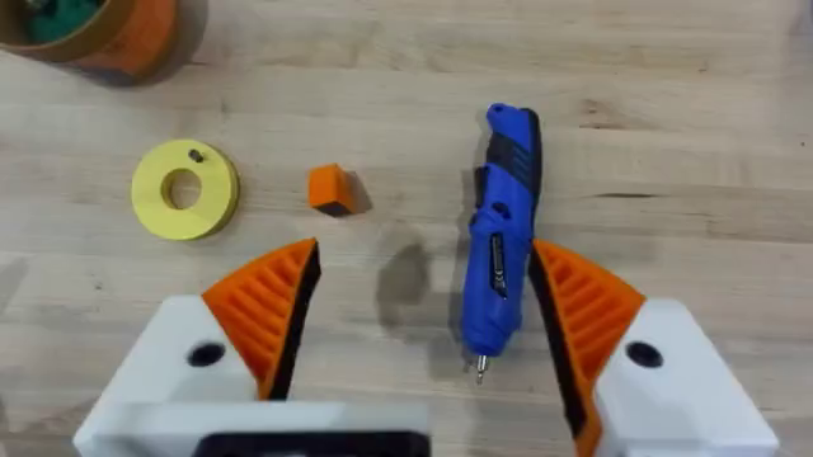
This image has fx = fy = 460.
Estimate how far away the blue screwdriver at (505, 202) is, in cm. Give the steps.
Physical span: about 22.5 cm
Edges: (486, 369), (516, 108)
Span in pixels = sqrt((516 - 486)^2 + (369 - 108)^2) = 263 px
Depth = focal length * physical span / span in pixels = 460 * 22.5 / 263 = 39.4 cm
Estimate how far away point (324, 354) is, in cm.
41.3
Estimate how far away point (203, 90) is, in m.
0.433
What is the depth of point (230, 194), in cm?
40.9
